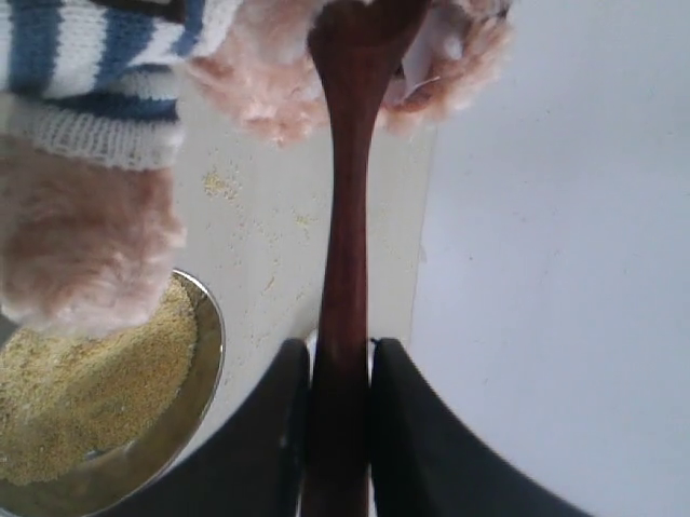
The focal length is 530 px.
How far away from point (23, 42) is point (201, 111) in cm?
24.5

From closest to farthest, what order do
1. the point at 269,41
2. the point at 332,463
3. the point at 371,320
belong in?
the point at 332,463
the point at 269,41
the point at 371,320

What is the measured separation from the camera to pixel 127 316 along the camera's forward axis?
0.479ft

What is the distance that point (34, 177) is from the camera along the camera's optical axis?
0.129 m

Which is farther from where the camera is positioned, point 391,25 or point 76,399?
point 76,399

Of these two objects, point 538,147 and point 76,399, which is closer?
point 76,399

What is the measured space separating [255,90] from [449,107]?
0.204 ft

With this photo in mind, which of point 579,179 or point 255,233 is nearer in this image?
point 255,233

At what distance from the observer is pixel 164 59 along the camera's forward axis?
13.8cm

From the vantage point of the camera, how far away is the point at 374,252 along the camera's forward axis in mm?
571

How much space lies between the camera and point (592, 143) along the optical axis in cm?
50.6

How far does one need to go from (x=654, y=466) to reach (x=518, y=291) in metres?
0.211

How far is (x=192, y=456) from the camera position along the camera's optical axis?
0.074 m

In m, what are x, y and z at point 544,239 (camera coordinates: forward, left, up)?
(0.557, -0.208, 0.020)

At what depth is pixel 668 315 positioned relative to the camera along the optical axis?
0.500m

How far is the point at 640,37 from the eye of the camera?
1.509ft

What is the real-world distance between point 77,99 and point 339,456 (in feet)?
0.346

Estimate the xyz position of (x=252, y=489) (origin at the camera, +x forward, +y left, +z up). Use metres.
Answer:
(0.065, 0.011, -0.027)

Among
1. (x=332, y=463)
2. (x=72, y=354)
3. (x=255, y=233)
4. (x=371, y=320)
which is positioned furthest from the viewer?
(x=371, y=320)

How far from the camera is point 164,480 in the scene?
0.220 ft

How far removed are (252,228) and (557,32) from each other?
345 mm

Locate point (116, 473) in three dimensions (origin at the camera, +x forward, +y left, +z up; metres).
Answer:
(0.301, 0.126, -0.118)

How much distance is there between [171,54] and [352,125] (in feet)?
0.176
